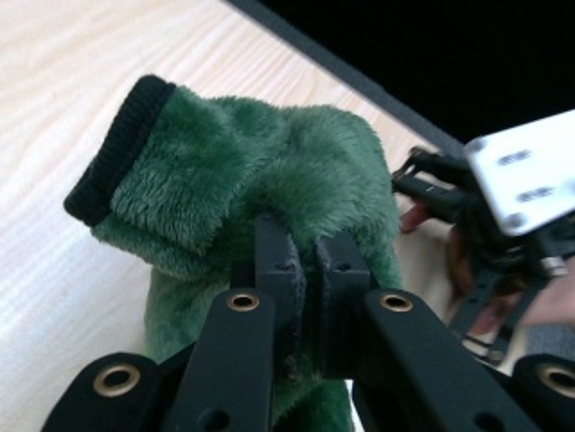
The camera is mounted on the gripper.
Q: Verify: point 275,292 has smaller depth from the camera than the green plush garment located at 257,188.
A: Yes
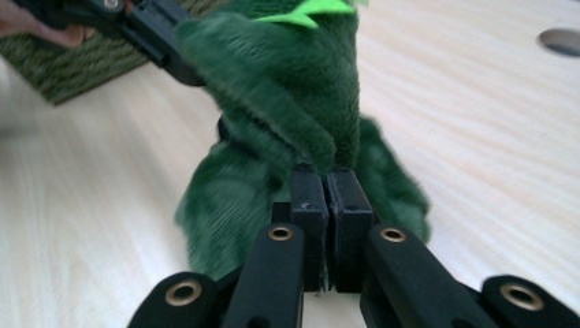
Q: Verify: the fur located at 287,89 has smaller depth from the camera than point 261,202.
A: Yes
